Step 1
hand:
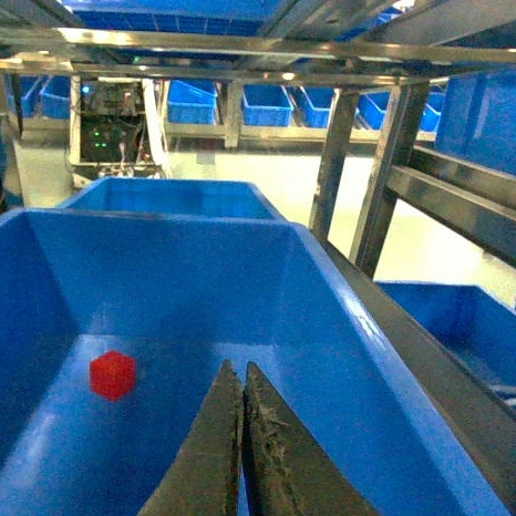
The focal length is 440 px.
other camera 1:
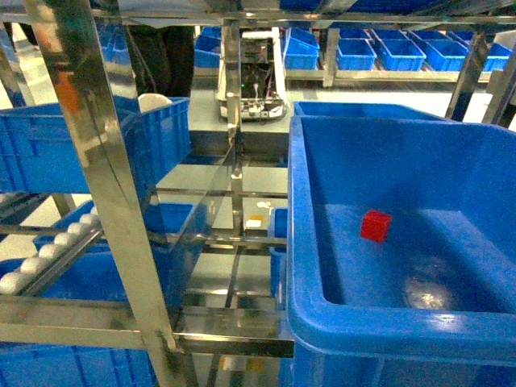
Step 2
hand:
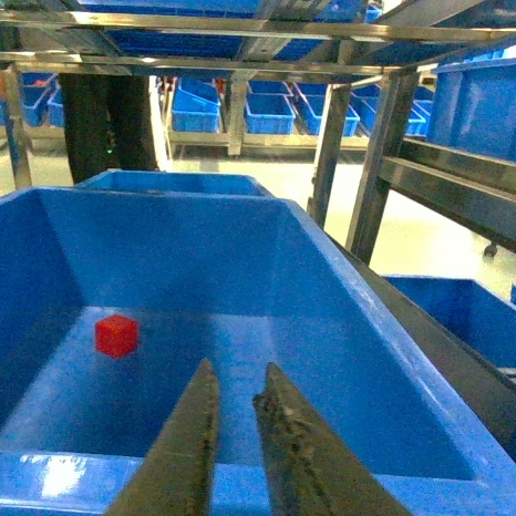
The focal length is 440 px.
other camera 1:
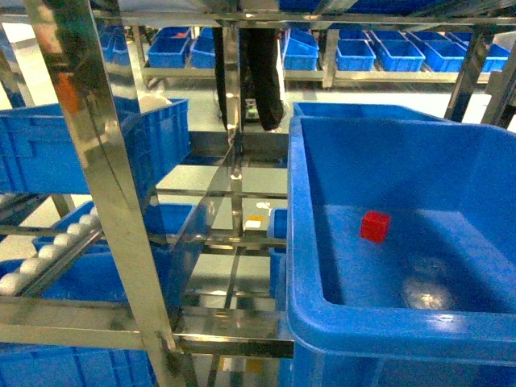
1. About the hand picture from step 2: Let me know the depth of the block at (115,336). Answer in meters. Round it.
0.51 m
